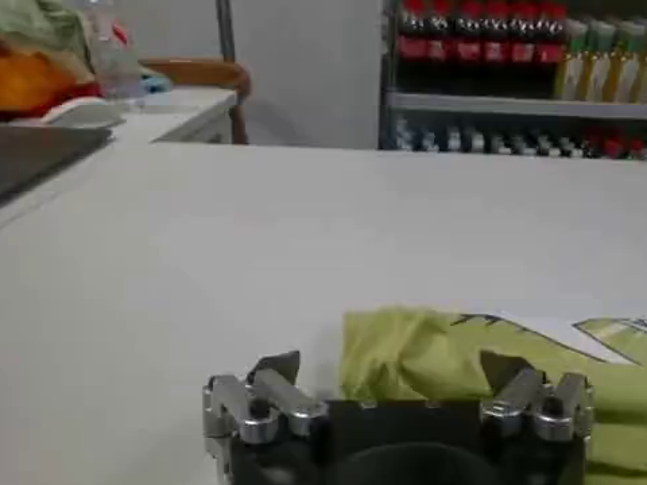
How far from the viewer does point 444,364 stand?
0.233 meters

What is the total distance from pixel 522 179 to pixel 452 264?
221mm

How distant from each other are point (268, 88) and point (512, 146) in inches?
40.45

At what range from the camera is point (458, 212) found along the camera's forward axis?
1.394 ft

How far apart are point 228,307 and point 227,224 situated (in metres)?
0.127

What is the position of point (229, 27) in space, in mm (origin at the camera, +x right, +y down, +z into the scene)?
(-359, -835, 1777)

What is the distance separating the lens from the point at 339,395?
233mm

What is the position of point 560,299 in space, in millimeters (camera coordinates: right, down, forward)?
(167, 40, 297)

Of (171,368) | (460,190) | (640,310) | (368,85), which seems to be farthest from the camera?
(368,85)

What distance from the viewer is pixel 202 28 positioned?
1803 mm

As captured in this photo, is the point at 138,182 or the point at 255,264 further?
the point at 138,182

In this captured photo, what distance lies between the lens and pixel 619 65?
113.0cm

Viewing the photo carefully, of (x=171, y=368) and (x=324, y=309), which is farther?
(x=324, y=309)

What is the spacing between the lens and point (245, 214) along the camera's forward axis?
43.3cm

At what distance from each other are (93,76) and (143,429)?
823 millimetres

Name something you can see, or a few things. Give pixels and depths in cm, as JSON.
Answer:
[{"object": "T-shirt", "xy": [635, 387], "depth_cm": 22.0}, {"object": "table", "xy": [204, 252], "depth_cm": 37.0}]

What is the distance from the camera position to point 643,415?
0.673ft

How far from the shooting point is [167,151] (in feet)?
2.003
